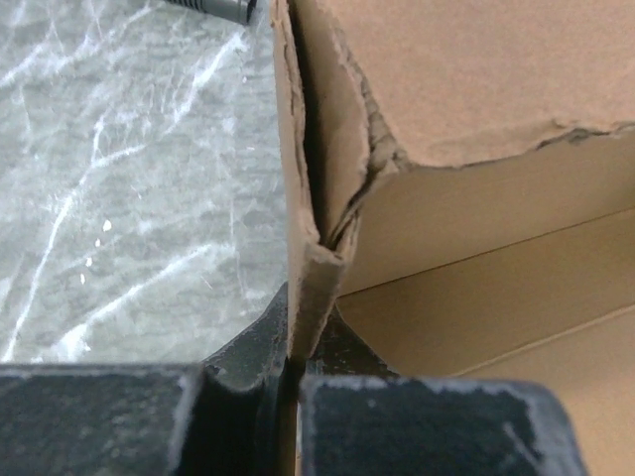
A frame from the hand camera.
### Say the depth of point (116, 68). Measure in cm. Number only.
24.9

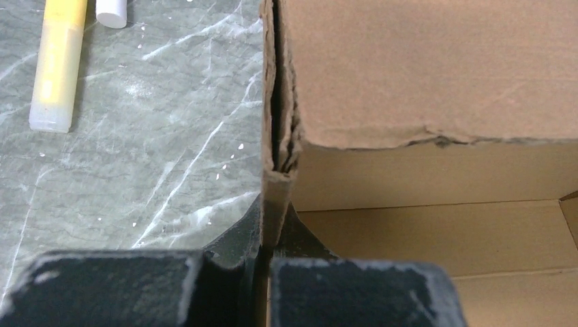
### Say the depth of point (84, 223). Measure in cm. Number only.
20.1

